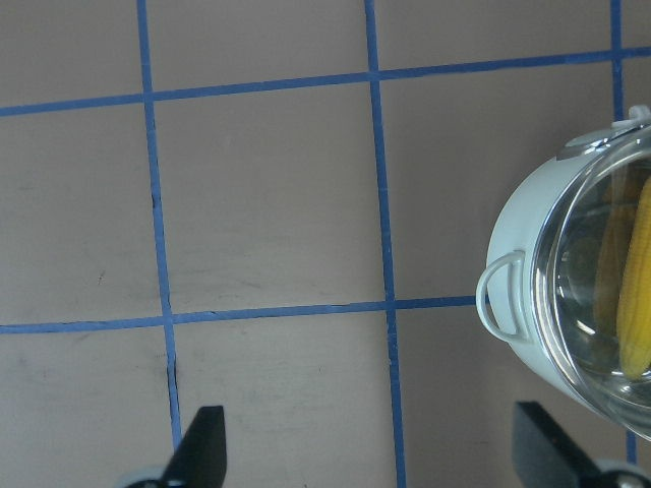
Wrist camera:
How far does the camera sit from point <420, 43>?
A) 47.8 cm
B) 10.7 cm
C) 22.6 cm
A) 47.8 cm

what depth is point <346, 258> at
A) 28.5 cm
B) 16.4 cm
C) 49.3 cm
C) 49.3 cm

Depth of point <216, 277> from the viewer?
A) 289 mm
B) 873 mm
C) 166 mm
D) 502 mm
D) 502 mm

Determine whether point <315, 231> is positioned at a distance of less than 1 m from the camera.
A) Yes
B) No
A) Yes

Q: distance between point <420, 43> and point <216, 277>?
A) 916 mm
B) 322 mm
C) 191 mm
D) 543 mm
B) 322 mm

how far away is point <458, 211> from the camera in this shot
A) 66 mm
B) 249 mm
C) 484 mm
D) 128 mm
C) 484 mm

